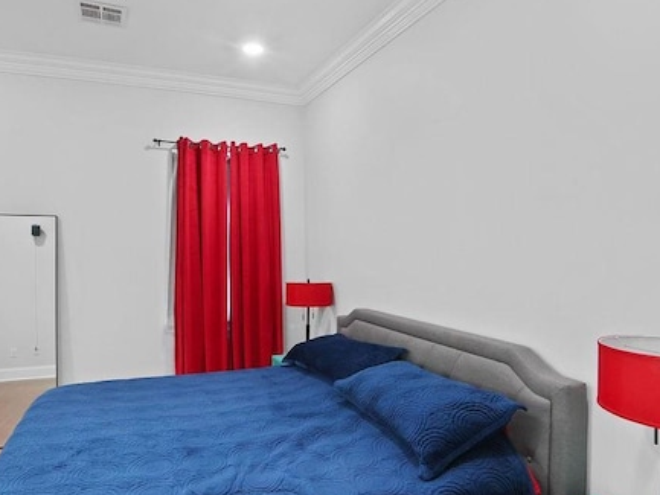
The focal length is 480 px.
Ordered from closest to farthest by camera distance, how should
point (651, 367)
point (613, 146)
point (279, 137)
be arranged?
point (651, 367)
point (613, 146)
point (279, 137)

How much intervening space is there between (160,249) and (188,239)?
0.26 metres

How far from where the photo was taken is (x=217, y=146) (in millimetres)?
3896

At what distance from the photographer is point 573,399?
1778mm

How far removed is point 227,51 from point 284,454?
2774mm

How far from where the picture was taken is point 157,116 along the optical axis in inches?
150

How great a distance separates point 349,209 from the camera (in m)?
3.53

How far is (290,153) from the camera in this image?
4.25 m

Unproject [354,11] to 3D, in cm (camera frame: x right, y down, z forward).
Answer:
(14, -141, 293)

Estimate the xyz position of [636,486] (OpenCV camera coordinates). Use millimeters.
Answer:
(1021, 804, 1644)

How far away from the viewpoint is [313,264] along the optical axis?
13.6 ft

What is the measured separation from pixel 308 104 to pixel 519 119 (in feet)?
7.87

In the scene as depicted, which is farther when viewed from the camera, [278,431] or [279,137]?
[279,137]

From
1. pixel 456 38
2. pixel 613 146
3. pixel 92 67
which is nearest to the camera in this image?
pixel 613 146

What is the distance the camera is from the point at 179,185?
3763 mm

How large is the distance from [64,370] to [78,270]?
30.4 inches

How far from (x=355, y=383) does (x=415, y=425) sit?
1.72 feet

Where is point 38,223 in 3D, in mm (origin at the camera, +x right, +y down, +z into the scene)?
(-2164, -181, 3415)

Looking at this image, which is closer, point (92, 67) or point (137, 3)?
point (137, 3)

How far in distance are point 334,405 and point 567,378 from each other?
3.40ft

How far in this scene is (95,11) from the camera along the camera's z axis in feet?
9.31

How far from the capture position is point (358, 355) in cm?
266

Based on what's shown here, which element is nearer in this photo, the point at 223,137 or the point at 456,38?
the point at 456,38
